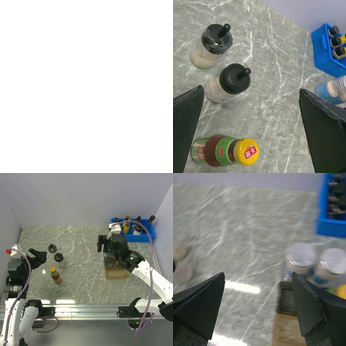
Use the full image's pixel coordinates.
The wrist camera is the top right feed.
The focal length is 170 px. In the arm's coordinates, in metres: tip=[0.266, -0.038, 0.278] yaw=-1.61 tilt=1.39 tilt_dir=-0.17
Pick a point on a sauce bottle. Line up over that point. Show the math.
Sauce bottle: pixel (226, 151)
Where the gripper would land: (179, 127)
Error right in the picture ≈ 0.037 m
Error up in the picture ≈ -0.048 m
Picture right, in the arm's axes = (cos(yaw), sin(yaw)) = (cos(-1.61), sin(-1.61)) = (-0.039, -0.999)
Picture up, in the arm's axes = (-sin(yaw), cos(yaw)) = (0.999, -0.039)
Move = error right · picture right + error up · picture up = 0.037 · (-0.039, -0.999) + (-0.048) · (0.999, -0.039) = (-0.049, -0.035) m
Goal = tip + move = (0.266, -0.038) + (-0.049, -0.035) = (0.217, -0.073) m
Length of the move = √((-0.049)² + (-0.035)²) = 0.060 m
Lined up already (within 0.02 m)? 0.060 ≥ 0.02, so no
